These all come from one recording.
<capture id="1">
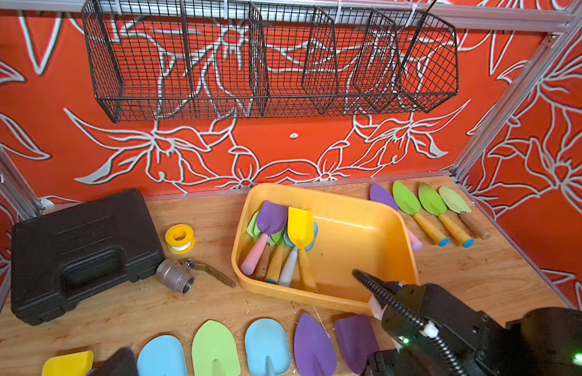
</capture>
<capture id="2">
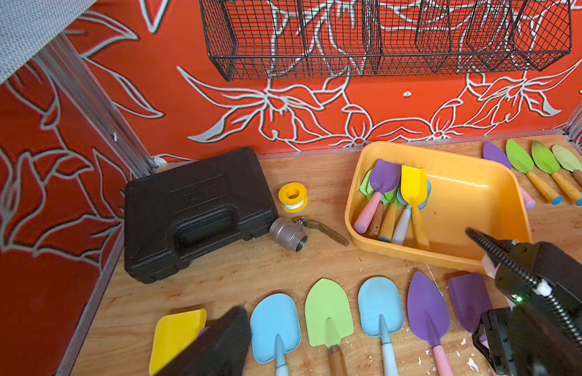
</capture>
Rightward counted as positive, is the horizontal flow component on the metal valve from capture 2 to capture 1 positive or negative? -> negative
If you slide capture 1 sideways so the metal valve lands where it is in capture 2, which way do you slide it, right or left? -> right
